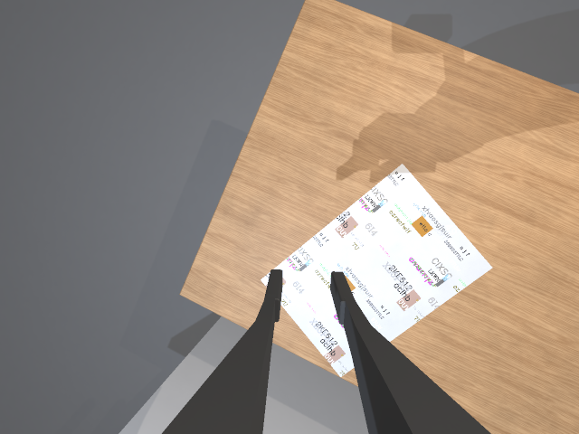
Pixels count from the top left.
From the viewpoint of this photo, pixel <534, 162> is 38.3 cm away.
In the comparison between pixel <138, 152> and pixel <384, 112>, the closer to the camera is pixel <384, 112>.
Pixel <384, 112> and pixel <21, 85> sit about 191.3 cm from each other.
Pixel <332, 115> appears at a camera distance of 41.4 cm.
The camera's distance to pixel <75, 130> is greater than its distance to pixel <529, 98> by 96.8 cm.
Pixel <21, 85> is at a depth of 137.2 cm.
